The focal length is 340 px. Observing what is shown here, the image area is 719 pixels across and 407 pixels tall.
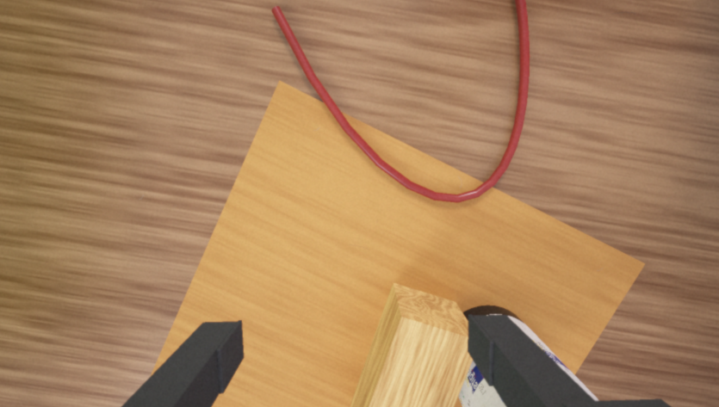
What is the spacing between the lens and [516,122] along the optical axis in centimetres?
23.2

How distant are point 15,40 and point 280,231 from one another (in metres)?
0.22

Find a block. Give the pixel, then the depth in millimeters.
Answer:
(415, 354), 203 millimeters

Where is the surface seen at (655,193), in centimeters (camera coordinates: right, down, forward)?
(21.5, -0.7, 24.4)

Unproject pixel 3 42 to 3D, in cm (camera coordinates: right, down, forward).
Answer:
(-24.6, -11.1, 23.2)

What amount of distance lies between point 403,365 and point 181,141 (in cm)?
21.4

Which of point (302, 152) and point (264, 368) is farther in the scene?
point (264, 368)

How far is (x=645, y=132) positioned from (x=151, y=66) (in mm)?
351

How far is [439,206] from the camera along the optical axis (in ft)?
0.80

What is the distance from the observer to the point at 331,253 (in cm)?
25.1

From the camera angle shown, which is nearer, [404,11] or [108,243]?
[404,11]

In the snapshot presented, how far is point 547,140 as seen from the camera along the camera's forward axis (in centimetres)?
23.9

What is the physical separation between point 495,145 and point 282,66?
16.1cm

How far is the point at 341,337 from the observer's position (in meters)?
0.26

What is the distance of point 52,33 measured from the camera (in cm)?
23.1

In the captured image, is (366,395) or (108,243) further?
(108,243)

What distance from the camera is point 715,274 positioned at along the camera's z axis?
252mm

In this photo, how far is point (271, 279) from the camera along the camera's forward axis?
0.25 meters
